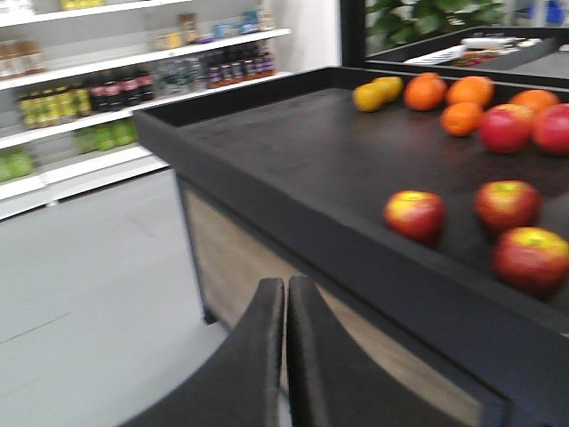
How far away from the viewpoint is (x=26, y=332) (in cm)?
153.8

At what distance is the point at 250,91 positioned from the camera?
3.749ft

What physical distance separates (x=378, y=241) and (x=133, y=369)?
1226 millimetres

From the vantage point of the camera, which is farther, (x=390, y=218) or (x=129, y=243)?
(x=129, y=243)

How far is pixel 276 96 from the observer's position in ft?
3.88

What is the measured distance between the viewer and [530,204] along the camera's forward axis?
59.4 cm

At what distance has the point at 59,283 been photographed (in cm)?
173.4

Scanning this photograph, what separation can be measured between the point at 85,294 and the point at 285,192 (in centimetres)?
123.5

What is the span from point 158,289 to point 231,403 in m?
1.81

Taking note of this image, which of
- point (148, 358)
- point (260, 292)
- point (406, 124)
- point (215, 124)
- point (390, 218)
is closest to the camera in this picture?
point (260, 292)

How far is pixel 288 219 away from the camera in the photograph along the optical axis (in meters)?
0.67

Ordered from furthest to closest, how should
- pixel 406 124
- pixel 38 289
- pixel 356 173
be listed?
pixel 38 289
pixel 406 124
pixel 356 173

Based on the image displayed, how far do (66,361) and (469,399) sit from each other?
4.287 feet

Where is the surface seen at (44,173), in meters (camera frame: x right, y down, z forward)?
(-1.401, -0.166, 2.626)

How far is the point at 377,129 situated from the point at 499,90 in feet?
0.90

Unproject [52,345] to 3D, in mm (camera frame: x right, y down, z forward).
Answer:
(-760, 480, 1477)

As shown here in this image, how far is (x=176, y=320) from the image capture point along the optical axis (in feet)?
5.28

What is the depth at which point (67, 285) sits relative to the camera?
1.73 meters

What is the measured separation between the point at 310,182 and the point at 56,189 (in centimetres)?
208.6

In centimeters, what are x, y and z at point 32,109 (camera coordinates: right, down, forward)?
(-143.0, -52.4, 254.8)

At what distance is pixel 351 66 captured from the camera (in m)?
1.31

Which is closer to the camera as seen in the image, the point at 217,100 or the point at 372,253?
the point at 372,253
